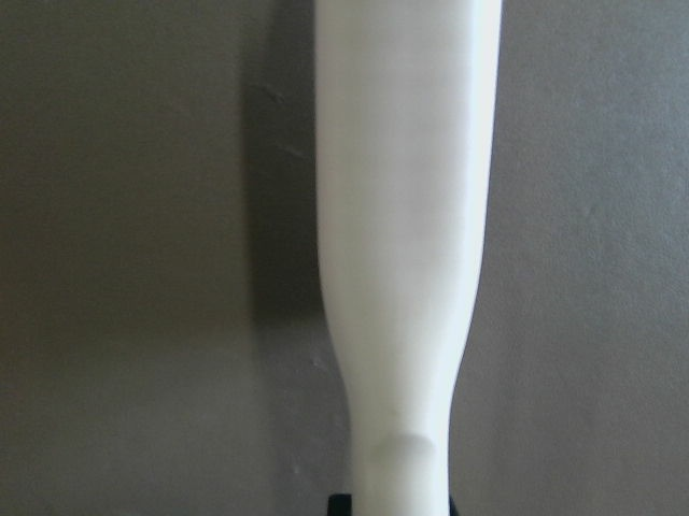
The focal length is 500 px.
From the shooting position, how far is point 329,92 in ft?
0.450

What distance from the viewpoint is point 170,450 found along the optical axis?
0.582 feet

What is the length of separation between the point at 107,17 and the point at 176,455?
0.494 feet

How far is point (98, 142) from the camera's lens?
0.165 meters

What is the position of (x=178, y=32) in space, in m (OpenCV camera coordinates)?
(-0.055, -0.073, 0.163)

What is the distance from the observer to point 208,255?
0.563 feet

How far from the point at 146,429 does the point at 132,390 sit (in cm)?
1.5

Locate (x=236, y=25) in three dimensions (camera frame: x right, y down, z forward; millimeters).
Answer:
(-36, -76, 164)

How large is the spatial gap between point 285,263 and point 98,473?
0.329 ft

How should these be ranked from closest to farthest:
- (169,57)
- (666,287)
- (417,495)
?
(417,495) → (169,57) → (666,287)

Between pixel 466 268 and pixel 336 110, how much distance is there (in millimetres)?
56

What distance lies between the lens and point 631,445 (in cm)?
19.1

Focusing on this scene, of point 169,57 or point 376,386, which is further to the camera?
point 169,57

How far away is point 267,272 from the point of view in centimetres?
17.4

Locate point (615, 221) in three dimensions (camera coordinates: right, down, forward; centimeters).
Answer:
(9.8, -1.3, 18.1)

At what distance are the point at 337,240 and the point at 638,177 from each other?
0.119 meters

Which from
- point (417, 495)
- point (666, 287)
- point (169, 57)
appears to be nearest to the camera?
point (417, 495)

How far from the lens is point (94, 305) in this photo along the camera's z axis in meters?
0.170

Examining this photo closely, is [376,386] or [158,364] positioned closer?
[376,386]

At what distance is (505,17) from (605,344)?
124 mm

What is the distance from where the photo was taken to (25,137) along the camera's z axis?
0.535ft

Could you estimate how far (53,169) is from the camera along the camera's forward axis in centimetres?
16.5

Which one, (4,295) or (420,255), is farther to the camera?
(4,295)
